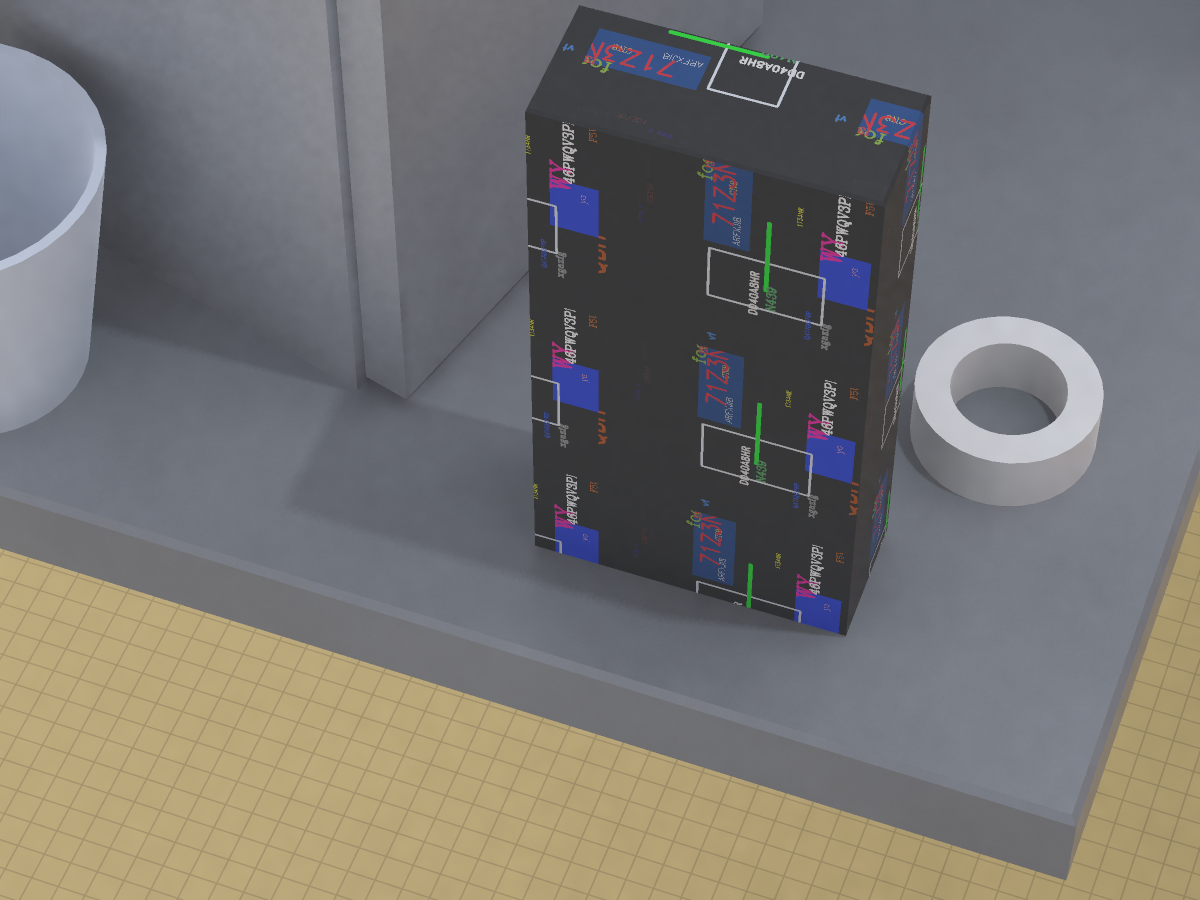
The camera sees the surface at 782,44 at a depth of 1.110 m.
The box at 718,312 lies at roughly 0.892 m from the camera.
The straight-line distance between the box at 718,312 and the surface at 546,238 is 0.045 m.
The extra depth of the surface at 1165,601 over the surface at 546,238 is 1.166 m.
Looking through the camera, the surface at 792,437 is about 0.920 m away.
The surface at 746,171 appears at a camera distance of 0.850 m.
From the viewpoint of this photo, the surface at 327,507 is 1.004 m away.
